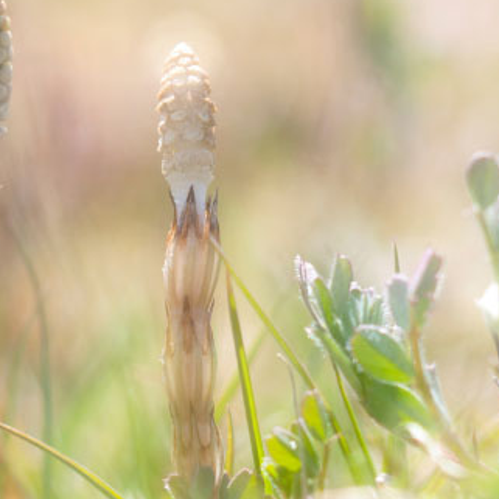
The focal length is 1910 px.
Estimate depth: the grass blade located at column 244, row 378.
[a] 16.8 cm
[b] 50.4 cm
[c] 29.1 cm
[c]
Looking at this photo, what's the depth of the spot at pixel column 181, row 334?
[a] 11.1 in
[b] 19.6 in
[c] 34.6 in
[a]
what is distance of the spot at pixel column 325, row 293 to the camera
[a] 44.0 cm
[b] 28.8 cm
[b]
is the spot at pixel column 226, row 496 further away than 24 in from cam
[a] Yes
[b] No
[b]
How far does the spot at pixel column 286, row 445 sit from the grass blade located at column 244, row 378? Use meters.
0.013 m.
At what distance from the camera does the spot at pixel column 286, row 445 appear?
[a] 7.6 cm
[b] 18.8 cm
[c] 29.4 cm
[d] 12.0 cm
[c]
